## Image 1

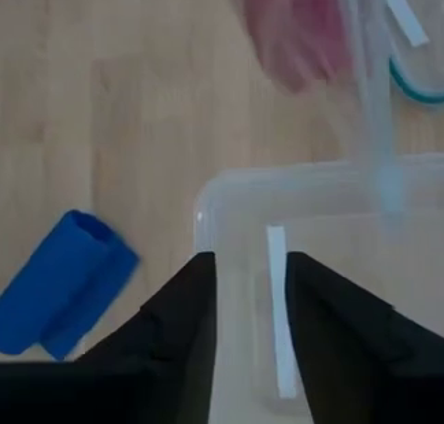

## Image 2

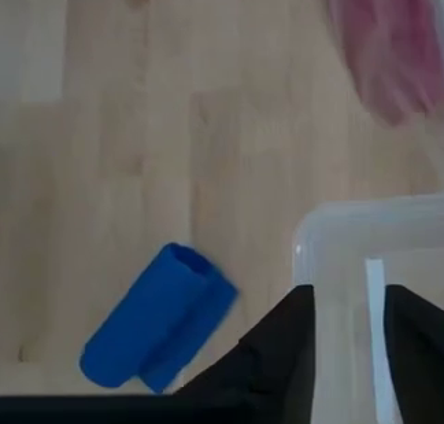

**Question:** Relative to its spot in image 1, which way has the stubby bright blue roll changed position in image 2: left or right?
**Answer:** right

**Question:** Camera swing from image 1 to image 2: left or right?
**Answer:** left

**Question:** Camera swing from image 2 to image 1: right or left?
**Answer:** right

